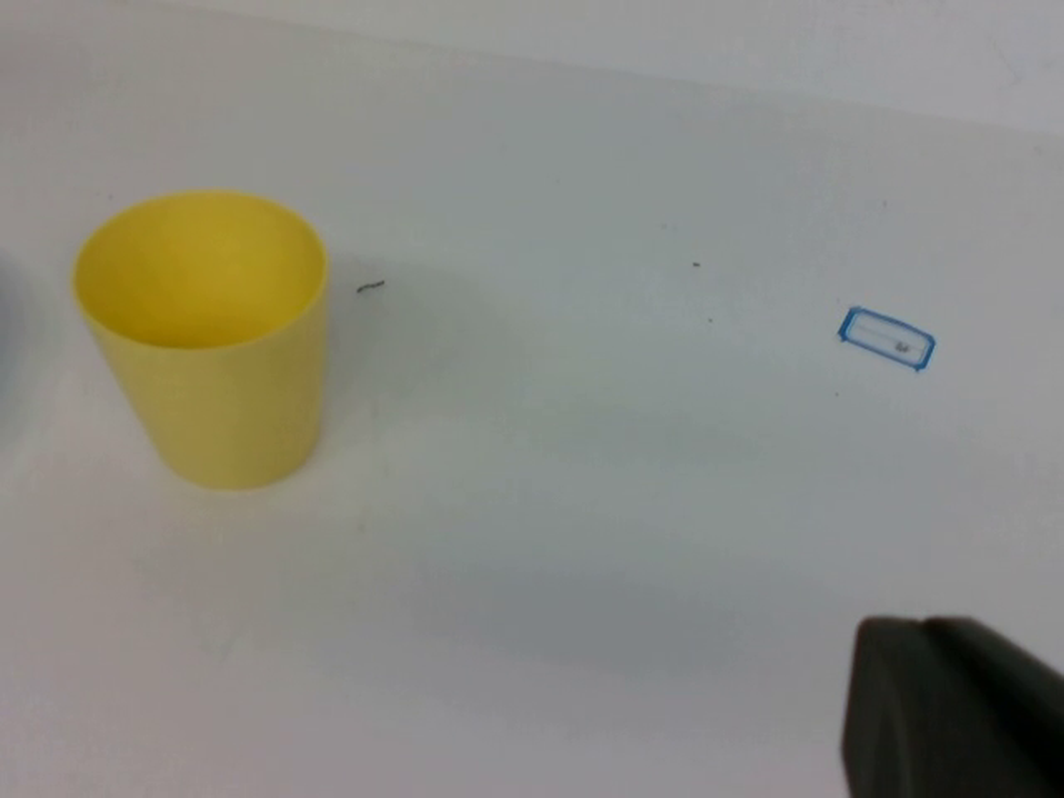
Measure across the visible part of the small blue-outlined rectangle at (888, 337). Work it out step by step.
Physical size ≈ 3.9 cm
Opposite edges: (845, 320), (929, 354)
Size in pixels = √((929 − 845)² + (354 − 320)²) = 91 px
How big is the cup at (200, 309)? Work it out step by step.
Physical size ≈ 10.2 cm
Opposite edges: (200, 192), (200, 484)
Size in pixels = 484 − 192 = 292 px
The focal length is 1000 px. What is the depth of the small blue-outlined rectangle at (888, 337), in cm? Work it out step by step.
Depth = focal length × physical size ÷ size in pixels = 1000 × 3.9 ÷ 91 = 42.9 cm
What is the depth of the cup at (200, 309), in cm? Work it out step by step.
Depth = focal length × physical size ÷ size in pixels = 1000 × 10.2 ÷ 292 = 34.9 cm
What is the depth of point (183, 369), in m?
0.295
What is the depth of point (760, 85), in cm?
59.3
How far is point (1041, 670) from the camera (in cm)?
9.9
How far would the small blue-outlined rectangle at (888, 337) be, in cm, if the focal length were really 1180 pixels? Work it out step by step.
Depth = focal length × physical size ÷ size in pixels = 1180 × 3.9 ÷ 91 = 50.6 cm
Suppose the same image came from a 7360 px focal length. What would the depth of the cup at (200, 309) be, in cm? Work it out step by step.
Depth = focal length × physical size ÷ size in pixels = 7360 × 10.2 ÷ 292 = 257.1 cm
